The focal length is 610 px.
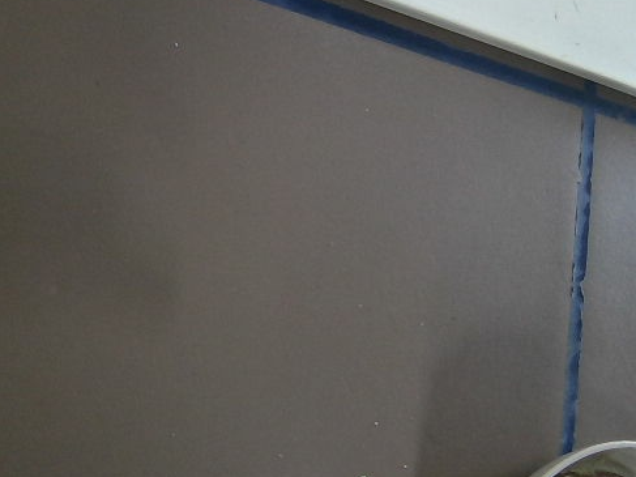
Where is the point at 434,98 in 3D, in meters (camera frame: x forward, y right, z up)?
(0.295, 0.057, 0.068)

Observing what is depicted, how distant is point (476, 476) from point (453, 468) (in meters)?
0.01

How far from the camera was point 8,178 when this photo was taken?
0.21 m

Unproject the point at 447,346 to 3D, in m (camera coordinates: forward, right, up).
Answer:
(0.293, 0.062, -0.052)

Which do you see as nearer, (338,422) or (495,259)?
(338,422)

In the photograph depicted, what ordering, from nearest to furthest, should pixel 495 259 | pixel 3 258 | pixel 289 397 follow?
pixel 3 258 → pixel 289 397 → pixel 495 259

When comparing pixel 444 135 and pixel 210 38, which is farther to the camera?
pixel 444 135

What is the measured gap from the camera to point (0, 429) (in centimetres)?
21.1

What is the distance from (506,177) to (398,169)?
6.5 cm

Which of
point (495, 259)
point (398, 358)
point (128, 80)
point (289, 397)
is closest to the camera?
point (128, 80)

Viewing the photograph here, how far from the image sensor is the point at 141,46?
9.26 inches

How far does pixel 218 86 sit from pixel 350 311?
112mm

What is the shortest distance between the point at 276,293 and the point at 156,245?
54 millimetres

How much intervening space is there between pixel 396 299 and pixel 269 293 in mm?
63

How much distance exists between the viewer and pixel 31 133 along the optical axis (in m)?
0.22

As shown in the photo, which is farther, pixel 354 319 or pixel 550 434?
pixel 550 434

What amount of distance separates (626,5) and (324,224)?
23.9 cm

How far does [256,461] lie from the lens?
0.821ft

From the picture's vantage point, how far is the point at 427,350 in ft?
0.94

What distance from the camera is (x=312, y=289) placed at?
0.26 meters

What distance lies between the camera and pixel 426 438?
28.6 cm

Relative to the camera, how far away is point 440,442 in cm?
29.0

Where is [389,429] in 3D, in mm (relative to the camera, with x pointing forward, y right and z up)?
(278, 33, -86)
